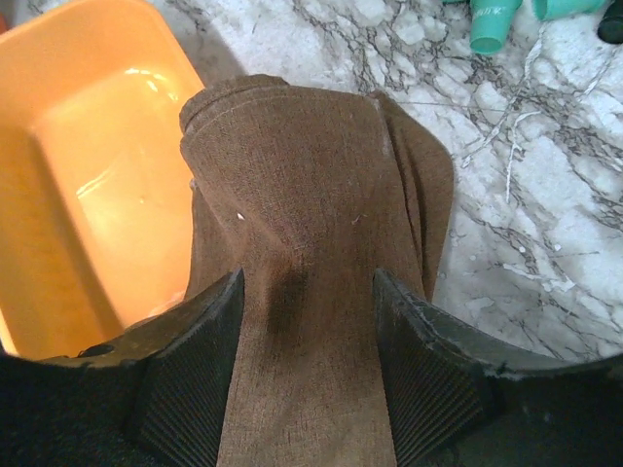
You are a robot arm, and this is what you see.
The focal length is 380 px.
What's the camera depth reading for the surface at 566,346 (metres)? Number only.

0.244

What's the camera depth reading for the surface at 538,34 (metres)? Number only.

0.299

What's the camera depth reading for the surface at 192,390 (metres)? Number only.

0.090

What's the camera depth reading for the surface at 459,98 (metres)? Number only.

0.290

What's the camera depth reading for the surface at 420,88 (metres)? Number only.

0.294

What's the camera depth reading for the surface at 164,149 (metres)? Number only.

0.293

please estimate depth for the surface at 88,136
[metres] Number only.

0.301

